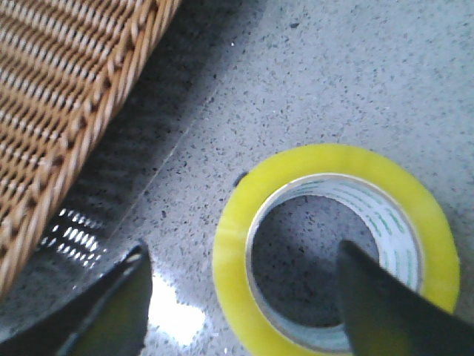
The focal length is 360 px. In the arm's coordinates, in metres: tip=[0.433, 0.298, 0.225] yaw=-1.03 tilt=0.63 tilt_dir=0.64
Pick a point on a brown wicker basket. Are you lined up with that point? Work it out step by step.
Brown wicker basket: pixel (75, 55)
Where the gripper would land, going straight down: (250, 269)
Error right in the picture ≈ -0.111 m
Error up in the picture ≈ 0.139 m
Picture right, in the arm's axes = (cos(yaw), sin(yaw)) = (cos(-1.03), sin(-1.03)) = (0.515, -0.857)
Picture up, in the arm's axes = (-sin(yaw), cos(yaw)) = (0.857, 0.515)
Move = error right · picture right + error up · picture up = -0.111 · (0.515, -0.857) + 0.139 · (0.857, 0.515) = (0.062, 0.167) m
Goal = tip + move = (0.433, 0.298) + (0.062, 0.167) = (0.495, 0.465) m
Distance to move = √(0.062² + 0.167²) = 0.178 m
Lined up (within 0.02 m)? 0.178 ≥ 0.02, so no
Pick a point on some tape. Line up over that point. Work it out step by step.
Tape: pixel (404, 218)
Where the gripper would land, going straight down: (250, 269)
Error right in the picture ≈ 0.075 m
Error up in the picture ≈ 0.022 m
Picture right, in the arm's axes = (cos(yaw), sin(yaw)) = (cos(-1.03), sin(-1.03)) = (0.515, -0.857)
Picture up, in the arm's axes = (-sin(yaw), cos(yaw)) = (0.857, 0.515)
Move = error right · picture right + error up · picture up = 0.075 · (0.515, -0.857) + 0.022 · (0.857, 0.515) = (0.057, -0.053) m
Goal = tip + move = (0.433, 0.298) + (0.057, -0.053) = (0.490, 0.245) m
Distance to move = √(0.057² + (-0.053)²) = 0.078 m
Lined up already (within 0.02 m)? 0.078 ≥ 0.02, so no
